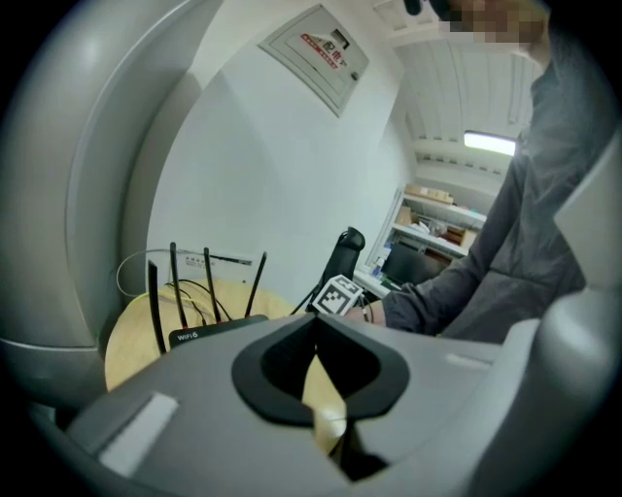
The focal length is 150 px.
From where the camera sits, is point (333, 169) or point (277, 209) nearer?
point (277, 209)

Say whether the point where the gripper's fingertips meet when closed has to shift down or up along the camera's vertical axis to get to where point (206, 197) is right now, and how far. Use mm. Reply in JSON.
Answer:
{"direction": "up", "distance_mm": 213}

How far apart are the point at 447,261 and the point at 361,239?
4.997 feet

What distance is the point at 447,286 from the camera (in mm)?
218

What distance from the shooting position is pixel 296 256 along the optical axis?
73.9 centimetres

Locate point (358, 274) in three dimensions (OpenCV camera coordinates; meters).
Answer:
(0.462, 0.278, 1.439)

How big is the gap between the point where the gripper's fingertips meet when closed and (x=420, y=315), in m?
0.231

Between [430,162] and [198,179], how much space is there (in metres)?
2.731

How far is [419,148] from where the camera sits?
1.488m

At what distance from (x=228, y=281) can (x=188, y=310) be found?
0.216 m

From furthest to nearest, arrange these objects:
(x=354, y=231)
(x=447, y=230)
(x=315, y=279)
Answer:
(x=447, y=230) → (x=354, y=231) → (x=315, y=279)

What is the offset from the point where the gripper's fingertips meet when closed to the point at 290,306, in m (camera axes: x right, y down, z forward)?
(-0.096, 0.179, 0.437)

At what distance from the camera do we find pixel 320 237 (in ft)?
2.603

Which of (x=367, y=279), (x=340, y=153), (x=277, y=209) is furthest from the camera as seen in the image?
(x=367, y=279)

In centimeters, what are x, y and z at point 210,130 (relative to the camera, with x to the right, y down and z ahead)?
(-31.1, -35.6, 32.2)

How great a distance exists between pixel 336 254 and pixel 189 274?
89.5 cm

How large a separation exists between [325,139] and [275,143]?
0.805 ft

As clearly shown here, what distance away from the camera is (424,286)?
0.797ft

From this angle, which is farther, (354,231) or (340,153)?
(354,231)

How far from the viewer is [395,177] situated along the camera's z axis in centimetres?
141.4

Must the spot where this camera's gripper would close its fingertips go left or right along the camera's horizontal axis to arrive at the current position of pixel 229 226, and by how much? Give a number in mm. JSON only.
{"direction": "left", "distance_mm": 305}

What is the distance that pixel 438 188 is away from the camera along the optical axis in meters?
1.730

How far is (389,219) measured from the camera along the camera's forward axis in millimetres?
1611

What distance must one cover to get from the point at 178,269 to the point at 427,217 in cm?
245.3

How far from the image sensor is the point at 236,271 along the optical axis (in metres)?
0.533

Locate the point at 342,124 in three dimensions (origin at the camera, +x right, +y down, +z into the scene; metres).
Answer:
(0.147, -0.602, 0.590)

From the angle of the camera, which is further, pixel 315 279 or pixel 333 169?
pixel 315 279
